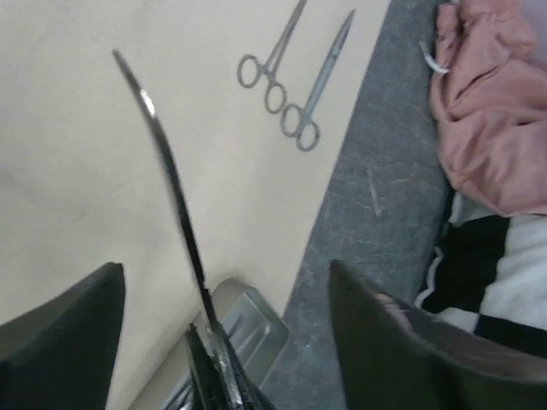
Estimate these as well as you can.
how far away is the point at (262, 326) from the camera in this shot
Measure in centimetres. It's 44.4 centimetres away.
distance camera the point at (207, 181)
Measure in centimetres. 37.9 centimetres.
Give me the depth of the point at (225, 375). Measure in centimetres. Estimated at 15.9 centimetres.
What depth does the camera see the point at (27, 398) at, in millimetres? Estimated at 72 millimetres.
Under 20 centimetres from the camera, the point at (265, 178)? no
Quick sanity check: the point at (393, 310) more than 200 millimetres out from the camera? no
